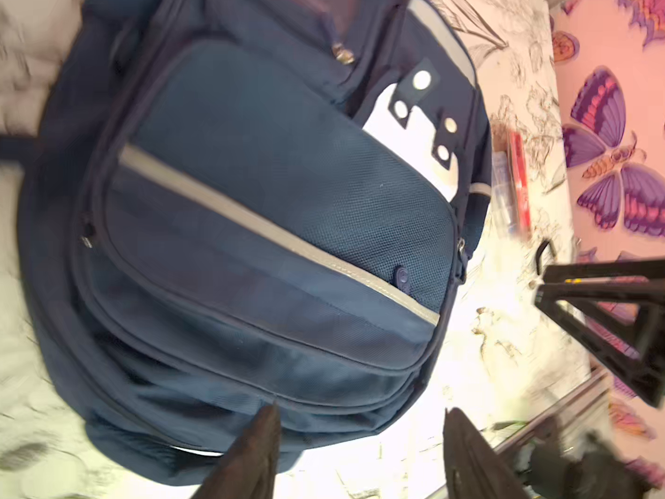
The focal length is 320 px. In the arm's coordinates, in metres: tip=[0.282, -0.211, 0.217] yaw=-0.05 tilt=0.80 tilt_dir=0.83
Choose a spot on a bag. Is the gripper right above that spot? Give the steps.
Bag: pixel (254, 200)
Spot straight below the gripper: (254, 359)
Offset right in the picture ≈ -0.001 m
Offset up in the picture ≈ 0.089 m
Picture right, in the arm's axes = (cos(yaw), sin(yaw)) = (cos(-0.05), sin(-0.05)) = (0.999, -0.050)
Picture up, in the arm's axes = (-sin(yaw), cos(yaw)) = (0.050, 0.999)
Move = offset right × picture right + offset up × picture up = -0.001 × (0.999, -0.050) + 0.089 × (0.050, 0.999) = (0.003, 0.089) m
New position = tip + move = (0.282, -0.211) + (0.003, 0.089) = (0.285, -0.122) m
Distance to move = √(0.003² + 0.089²) = 0.089 m
Lined up (within 0.02 m)? 0.089 ≥ 0.02, so no
